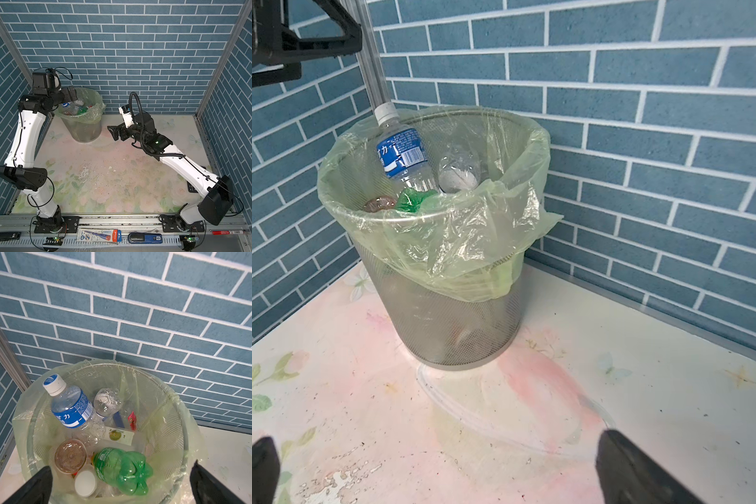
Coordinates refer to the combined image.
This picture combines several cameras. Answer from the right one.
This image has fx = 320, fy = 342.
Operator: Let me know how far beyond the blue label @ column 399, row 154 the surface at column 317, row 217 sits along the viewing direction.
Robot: 201 mm
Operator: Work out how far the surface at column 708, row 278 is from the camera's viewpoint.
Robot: 512 mm
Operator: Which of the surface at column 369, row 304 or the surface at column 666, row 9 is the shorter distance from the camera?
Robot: the surface at column 666, row 9
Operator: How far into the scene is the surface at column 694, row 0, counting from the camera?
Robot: 363 mm
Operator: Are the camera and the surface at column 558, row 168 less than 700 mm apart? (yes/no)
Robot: yes
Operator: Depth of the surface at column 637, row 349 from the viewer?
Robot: 515 mm
